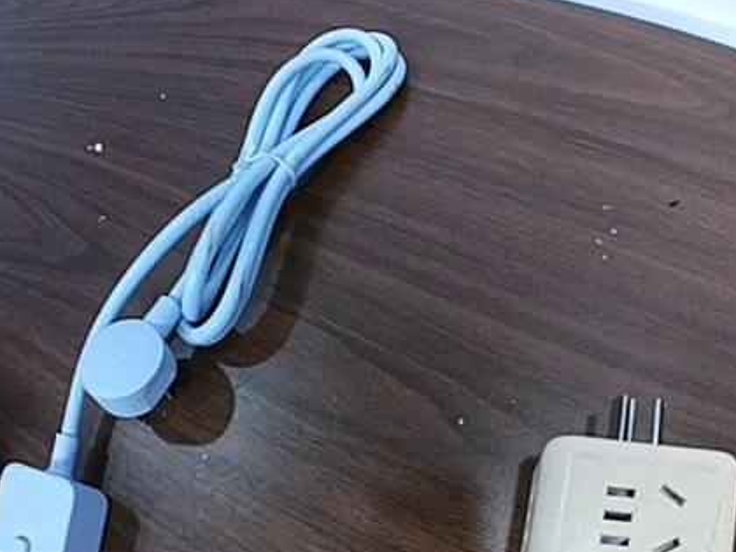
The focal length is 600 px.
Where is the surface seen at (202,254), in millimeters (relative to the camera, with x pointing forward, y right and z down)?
(216, -61, -8)

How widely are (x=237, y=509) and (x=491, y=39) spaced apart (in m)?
0.256

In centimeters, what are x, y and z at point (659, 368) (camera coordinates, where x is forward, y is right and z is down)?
(20.2, 10.9, 3.3)

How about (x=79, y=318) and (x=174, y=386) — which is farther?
(x=79, y=318)

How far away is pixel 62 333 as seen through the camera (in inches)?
10.38

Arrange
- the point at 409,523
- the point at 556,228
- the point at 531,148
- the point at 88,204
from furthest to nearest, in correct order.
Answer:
the point at 88,204, the point at 531,148, the point at 556,228, the point at 409,523

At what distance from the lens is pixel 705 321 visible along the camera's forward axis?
0.206 m

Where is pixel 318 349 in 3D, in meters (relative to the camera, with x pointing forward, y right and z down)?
(0.233, -0.020, 0.029)

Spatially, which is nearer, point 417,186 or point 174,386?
point 174,386

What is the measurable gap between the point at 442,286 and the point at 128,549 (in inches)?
6.57

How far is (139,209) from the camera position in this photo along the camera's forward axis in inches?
11.33

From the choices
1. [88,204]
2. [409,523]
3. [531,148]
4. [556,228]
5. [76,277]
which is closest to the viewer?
[409,523]

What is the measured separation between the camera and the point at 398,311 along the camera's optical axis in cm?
23.4

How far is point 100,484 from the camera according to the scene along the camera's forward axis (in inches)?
8.85

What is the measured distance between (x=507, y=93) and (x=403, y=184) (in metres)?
0.072

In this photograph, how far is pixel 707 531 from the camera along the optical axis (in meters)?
0.124

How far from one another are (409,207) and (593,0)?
17.3cm

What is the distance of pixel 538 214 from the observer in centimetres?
24.1

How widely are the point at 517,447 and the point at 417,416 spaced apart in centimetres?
3.8

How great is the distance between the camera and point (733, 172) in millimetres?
232

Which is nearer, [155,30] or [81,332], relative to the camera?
[81,332]

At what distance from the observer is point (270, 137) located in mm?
265

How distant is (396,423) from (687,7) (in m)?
0.279
